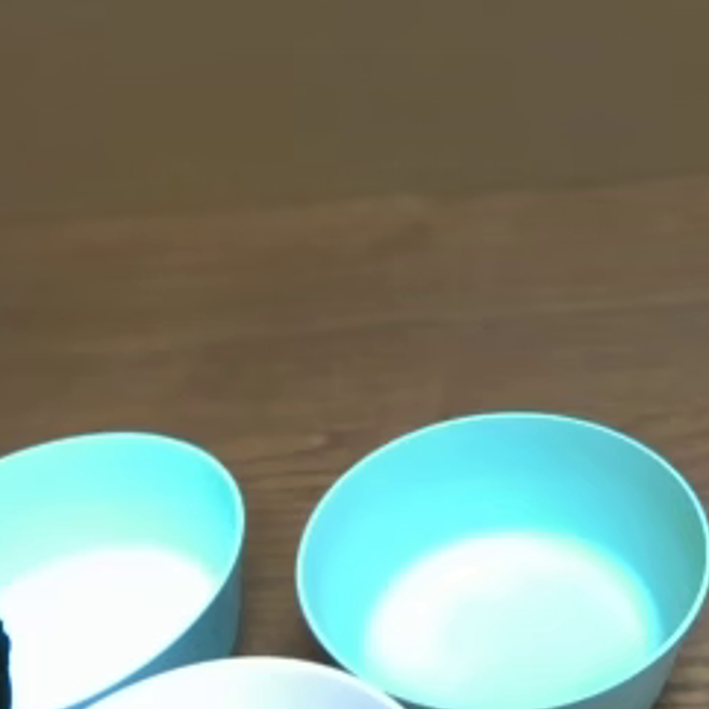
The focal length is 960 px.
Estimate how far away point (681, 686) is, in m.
0.284
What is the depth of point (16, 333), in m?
0.502
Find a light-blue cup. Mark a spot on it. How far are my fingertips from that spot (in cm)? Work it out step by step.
Where the fingertips would meet: at (477, 656), depth ~ 9.5 cm
Light-blue cup: at (504, 548), depth ~ 33.2 cm
Forward = object depth - fingertip depth = 33.2 - 9.5 = 23.7 cm
Right of the fingertips ~ 0.7 cm
Down from the fingertips ~ 4.6 cm
Distance = sqrt(forward**2 + right**2 + down**2) = sqrt(23.7**2 + 0.7**2 + 4.6**2) = 24.2 cm
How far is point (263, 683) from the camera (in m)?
0.241
